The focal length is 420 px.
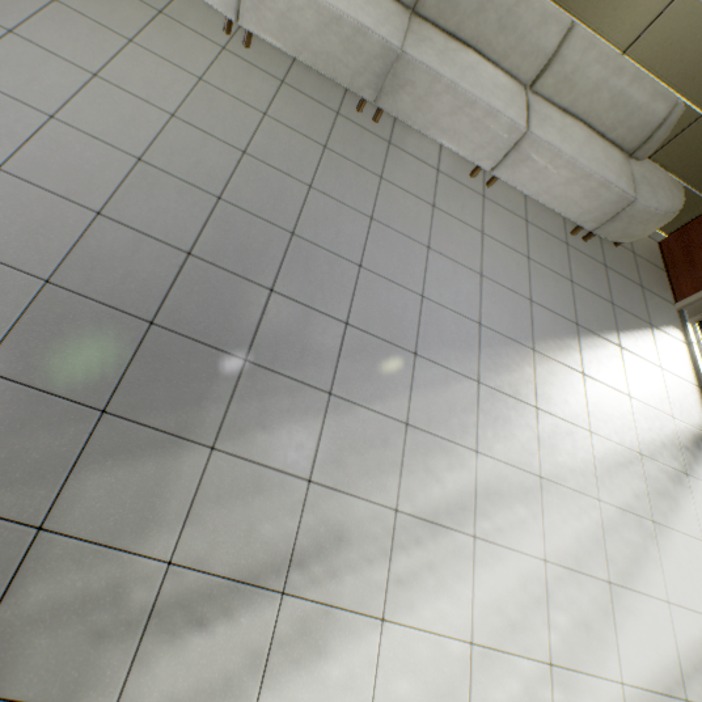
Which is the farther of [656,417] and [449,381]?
[656,417]

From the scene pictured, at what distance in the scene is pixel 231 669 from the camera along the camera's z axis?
61.9 inches

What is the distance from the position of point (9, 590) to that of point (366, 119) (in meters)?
3.92

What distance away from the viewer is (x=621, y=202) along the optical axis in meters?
3.97

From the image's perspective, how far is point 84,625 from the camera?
1.44 m

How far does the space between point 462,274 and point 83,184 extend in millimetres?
2596

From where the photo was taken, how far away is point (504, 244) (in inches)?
149

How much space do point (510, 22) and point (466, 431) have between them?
11.0ft

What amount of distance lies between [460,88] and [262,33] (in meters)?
1.60

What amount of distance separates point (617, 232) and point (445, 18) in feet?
8.13

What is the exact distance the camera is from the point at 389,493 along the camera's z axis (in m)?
2.22

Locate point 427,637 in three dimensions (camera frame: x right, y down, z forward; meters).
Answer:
(0.36, 1.36, 1.97)

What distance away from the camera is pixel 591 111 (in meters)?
3.97

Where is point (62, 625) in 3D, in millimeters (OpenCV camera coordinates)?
(-1037, 985, 1409)

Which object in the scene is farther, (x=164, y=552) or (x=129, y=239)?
(x=129, y=239)

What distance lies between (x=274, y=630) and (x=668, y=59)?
5151mm

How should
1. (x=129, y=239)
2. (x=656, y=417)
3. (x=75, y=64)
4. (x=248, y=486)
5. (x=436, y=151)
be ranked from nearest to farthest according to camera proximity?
(x=248, y=486) → (x=129, y=239) → (x=75, y=64) → (x=656, y=417) → (x=436, y=151)

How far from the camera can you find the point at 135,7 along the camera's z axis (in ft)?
10.1

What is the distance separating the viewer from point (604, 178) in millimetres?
3834

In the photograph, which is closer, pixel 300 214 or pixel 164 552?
pixel 164 552

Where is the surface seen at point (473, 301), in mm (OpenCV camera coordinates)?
(915, -366, 3244)

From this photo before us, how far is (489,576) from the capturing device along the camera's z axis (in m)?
2.26

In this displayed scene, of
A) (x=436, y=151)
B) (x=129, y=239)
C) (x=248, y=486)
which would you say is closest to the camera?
(x=248, y=486)
